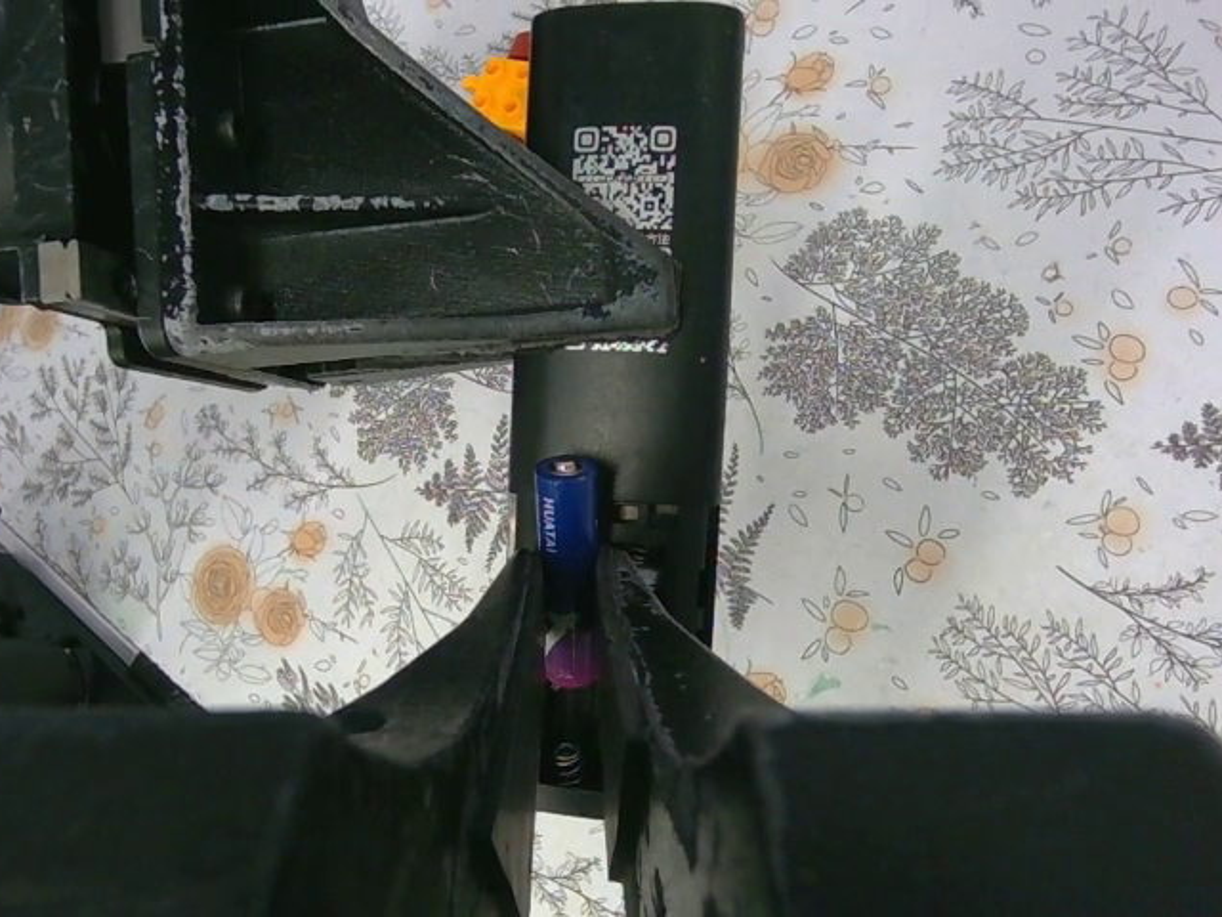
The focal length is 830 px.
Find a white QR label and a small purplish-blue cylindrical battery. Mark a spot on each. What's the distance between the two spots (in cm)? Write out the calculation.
White QR label: pixel (625, 153), depth: about 14.7 cm
Small purplish-blue cylindrical battery: pixel (564, 476), depth: about 13.7 cm
Difference in the image plane: about 5.8 cm
Depth difference = 14.7 - 13.7 = 1.0 cm
Distance = sqrt(difference in the image plane^2 + depth difference^2) = sqrt(5.8^2 + 1.0^2) = 5.9 cm
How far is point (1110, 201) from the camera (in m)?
0.29
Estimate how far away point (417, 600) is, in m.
0.37
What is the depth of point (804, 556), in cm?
31.0
